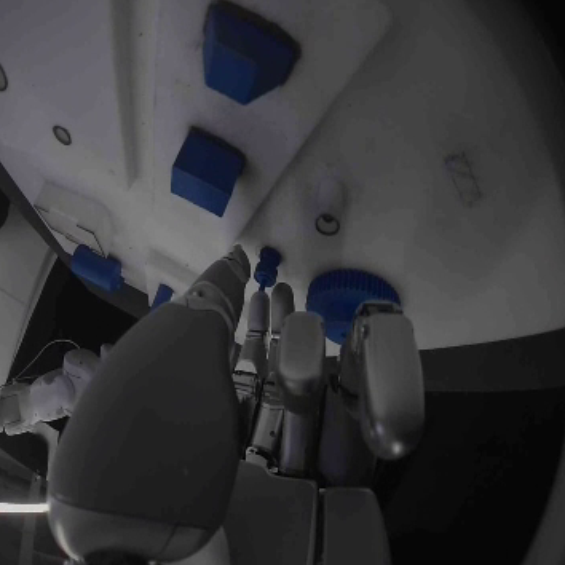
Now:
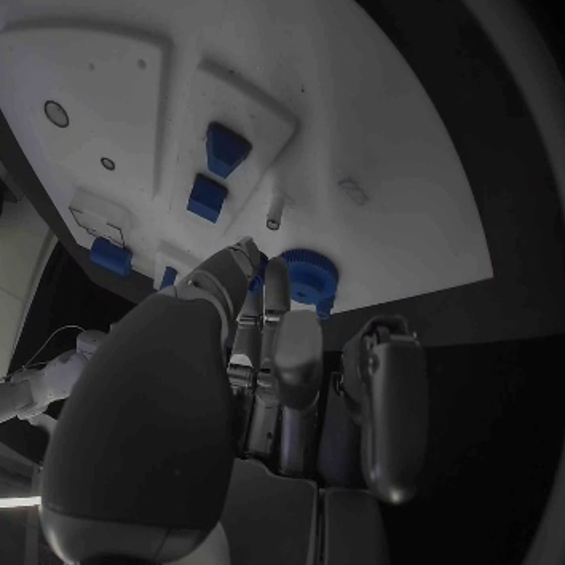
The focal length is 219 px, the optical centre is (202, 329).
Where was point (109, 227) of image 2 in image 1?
[81, 230]
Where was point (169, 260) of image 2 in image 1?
[163, 276]
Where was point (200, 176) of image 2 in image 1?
[195, 130]
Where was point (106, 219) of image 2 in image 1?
[76, 220]
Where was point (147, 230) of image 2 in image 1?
[133, 235]
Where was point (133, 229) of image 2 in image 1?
[116, 233]
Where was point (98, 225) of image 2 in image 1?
[70, 228]
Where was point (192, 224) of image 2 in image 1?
[187, 223]
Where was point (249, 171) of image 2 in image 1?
[289, 115]
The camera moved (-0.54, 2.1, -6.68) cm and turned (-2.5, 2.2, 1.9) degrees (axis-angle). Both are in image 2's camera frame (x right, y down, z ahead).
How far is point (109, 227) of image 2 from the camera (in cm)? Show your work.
Match in image 1: (81, 230)
Lens distortion: too large to triangulate
Estimated depth ≈ 21.4 cm
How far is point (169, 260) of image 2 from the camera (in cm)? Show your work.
Match in image 1: (163, 276)
Lens distortion: too large to triangulate
Estimated depth ≈ 26.3 cm
